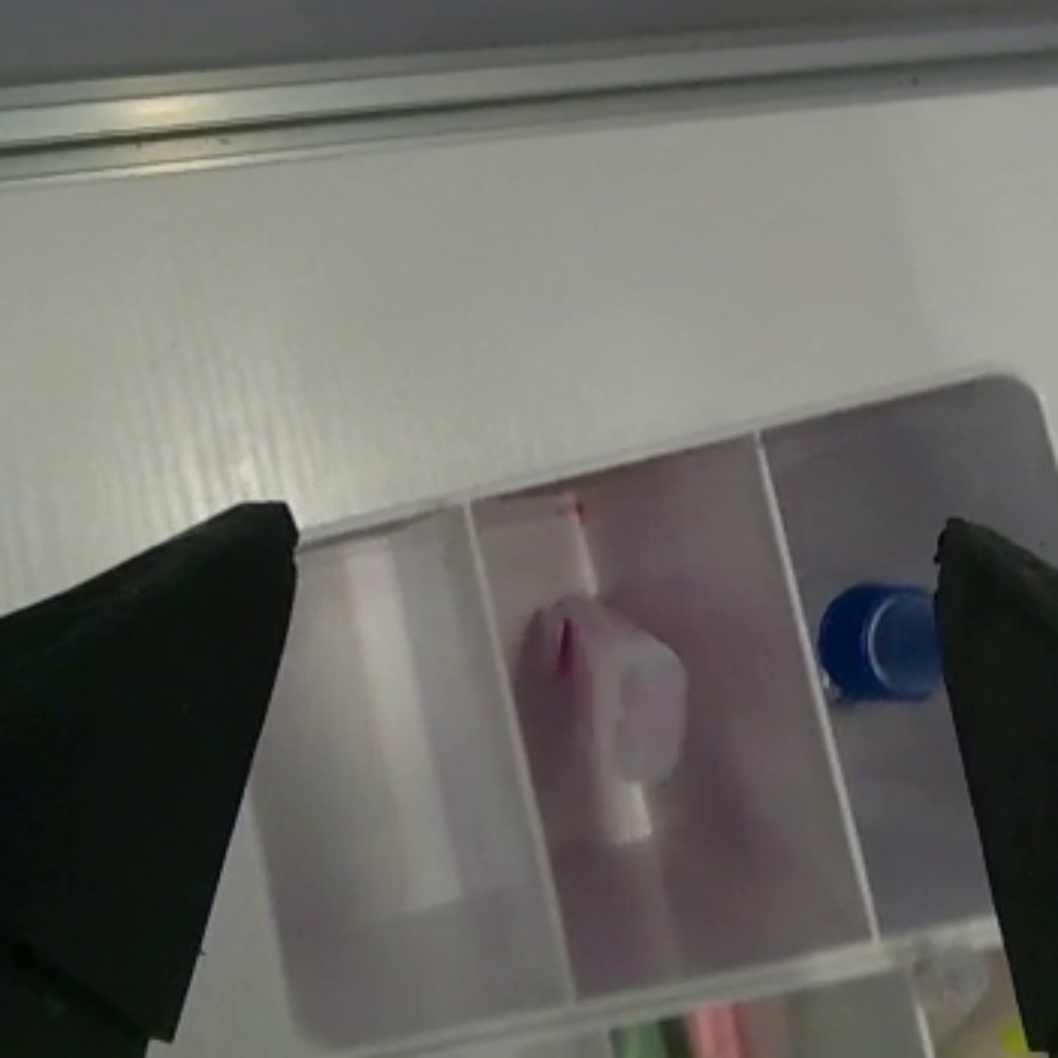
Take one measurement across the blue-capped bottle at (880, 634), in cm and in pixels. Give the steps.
True size ~ 2.2 cm
Endpoints: (880, 583), (880, 700)
Size in pixels = 700 - 583 = 117 px
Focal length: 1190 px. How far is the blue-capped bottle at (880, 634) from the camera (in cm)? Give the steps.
Depth = focal length * true size / size in pixels = 1190 * 2.2 / 117 = 22.4 cm
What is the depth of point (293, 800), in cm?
27.9
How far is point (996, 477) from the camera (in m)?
0.222
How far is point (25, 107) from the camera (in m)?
0.304
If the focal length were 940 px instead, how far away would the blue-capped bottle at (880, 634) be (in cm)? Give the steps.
Depth = focal length * true size / size in pixels = 940 * 2.2 / 117 = 17.7 cm
